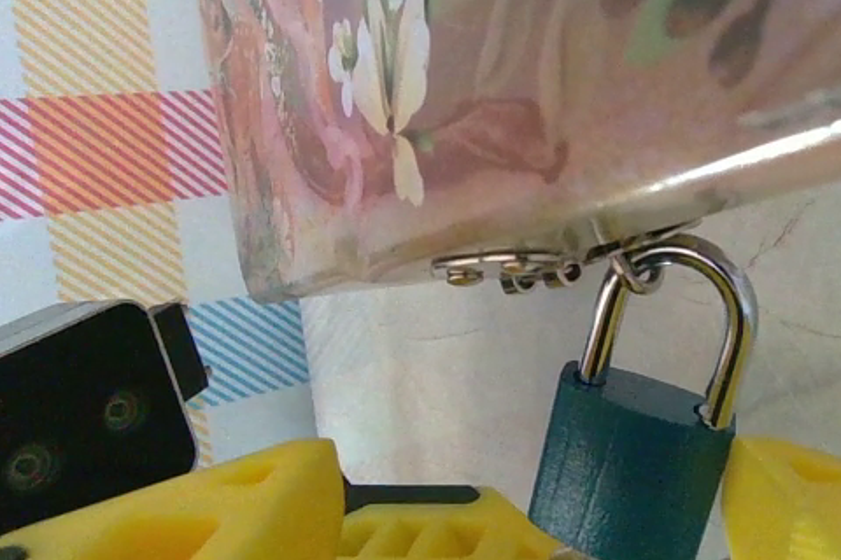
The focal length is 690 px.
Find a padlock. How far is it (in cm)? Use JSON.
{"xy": [636, 447], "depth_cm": 9.1}
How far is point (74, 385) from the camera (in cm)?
12.8
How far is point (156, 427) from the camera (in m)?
0.141
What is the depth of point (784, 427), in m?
0.144
